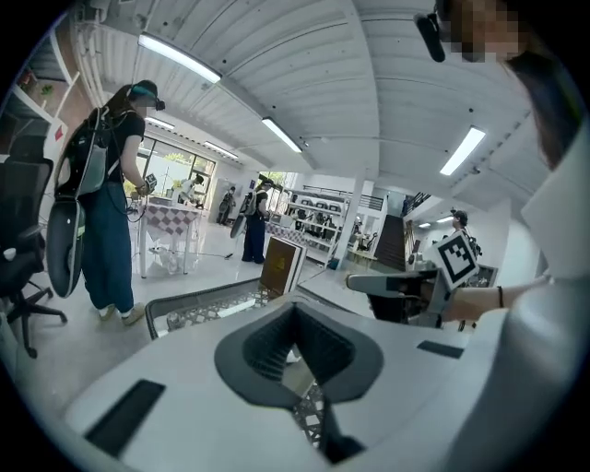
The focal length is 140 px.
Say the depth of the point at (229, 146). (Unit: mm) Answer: 3474 mm
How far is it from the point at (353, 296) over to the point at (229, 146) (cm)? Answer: 491.9 cm
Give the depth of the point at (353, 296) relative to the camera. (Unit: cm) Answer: 222.7 cm
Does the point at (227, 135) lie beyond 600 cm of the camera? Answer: no
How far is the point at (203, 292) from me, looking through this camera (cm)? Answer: 41.8 cm
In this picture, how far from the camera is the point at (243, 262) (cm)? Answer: 238.4 cm
